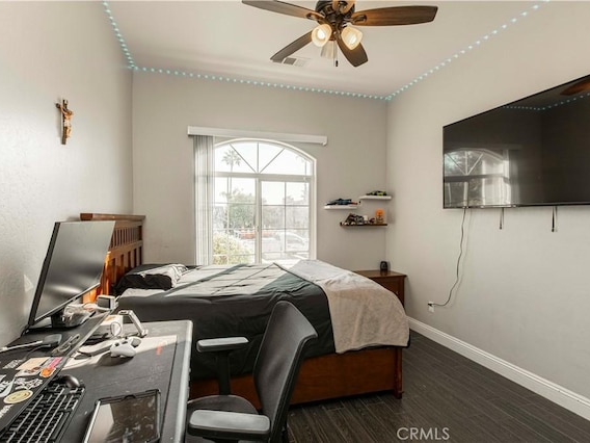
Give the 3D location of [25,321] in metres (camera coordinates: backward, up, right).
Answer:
(-1.42, -0.46, -1.24)

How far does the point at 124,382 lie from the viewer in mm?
1082

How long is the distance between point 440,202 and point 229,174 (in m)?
2.53

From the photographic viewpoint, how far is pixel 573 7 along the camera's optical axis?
7.64 feet

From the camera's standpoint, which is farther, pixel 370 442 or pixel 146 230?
pixel 146 230

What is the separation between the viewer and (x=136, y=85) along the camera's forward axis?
3603 mm

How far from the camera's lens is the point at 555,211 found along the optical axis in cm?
244

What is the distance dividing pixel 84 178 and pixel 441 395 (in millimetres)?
3024

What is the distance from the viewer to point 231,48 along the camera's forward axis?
123 inches

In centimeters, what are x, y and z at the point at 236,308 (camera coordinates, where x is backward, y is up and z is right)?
(-209, -57, -39)

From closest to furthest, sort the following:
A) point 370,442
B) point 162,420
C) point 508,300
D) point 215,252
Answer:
point 162,420 < point 370,442 < point 508,300 < point 215,252

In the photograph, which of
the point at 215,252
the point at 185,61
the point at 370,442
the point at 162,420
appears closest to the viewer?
the point at 162,420

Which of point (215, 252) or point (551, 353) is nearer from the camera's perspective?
point (551, 353)

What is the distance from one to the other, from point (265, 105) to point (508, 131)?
2.64 meters

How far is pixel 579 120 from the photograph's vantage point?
2.21m

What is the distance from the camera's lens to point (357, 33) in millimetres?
2202

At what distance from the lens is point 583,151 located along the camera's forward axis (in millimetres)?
2195

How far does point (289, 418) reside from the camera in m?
2.14

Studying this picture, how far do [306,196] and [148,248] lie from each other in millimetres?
2123

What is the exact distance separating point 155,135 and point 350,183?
2.57 meters

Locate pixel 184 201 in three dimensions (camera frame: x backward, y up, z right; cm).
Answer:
(-380, 25, -134)

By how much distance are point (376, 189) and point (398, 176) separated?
0.36 meters

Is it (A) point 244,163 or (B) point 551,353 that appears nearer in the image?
(B) point 551,353
